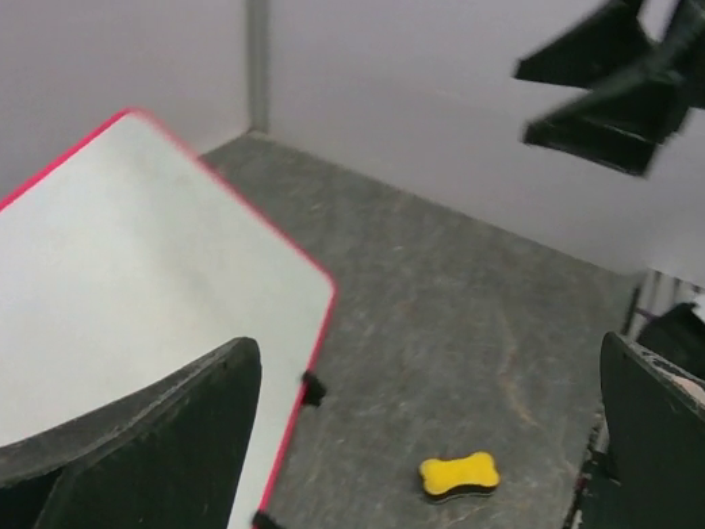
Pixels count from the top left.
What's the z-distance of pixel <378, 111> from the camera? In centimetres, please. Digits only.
96.4

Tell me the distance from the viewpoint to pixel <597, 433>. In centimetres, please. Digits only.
60.2

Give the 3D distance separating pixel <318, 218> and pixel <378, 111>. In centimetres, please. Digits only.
22.3

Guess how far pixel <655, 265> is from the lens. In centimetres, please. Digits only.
84.1

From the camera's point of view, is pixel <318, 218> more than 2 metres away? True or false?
false

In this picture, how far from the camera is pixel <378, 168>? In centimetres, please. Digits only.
101.8

